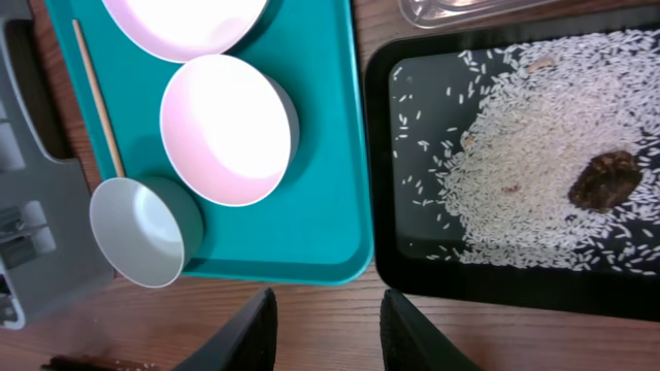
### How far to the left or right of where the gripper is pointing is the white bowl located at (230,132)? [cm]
Left 9.0 cm.

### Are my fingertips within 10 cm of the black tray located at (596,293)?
No.

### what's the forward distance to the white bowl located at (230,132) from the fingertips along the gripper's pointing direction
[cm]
22.6 cm.

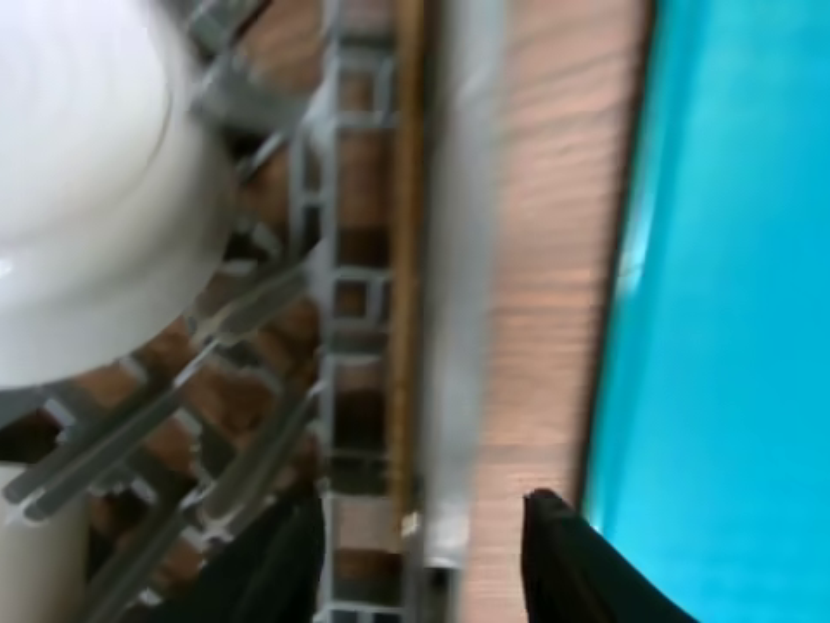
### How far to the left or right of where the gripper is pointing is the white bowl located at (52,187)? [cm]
Left 7.8 cm.

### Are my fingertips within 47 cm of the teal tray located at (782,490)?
Yes.

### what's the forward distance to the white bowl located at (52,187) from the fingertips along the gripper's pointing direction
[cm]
4.7 cm.

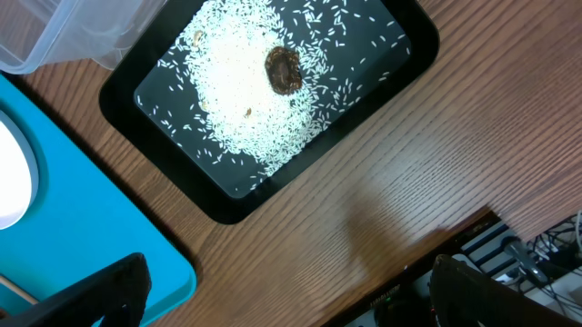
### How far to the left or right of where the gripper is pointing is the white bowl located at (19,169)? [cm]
Left 32.7 cm.

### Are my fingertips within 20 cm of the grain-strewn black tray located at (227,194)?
No.

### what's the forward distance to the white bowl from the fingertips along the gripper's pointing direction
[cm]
24.4 cm.

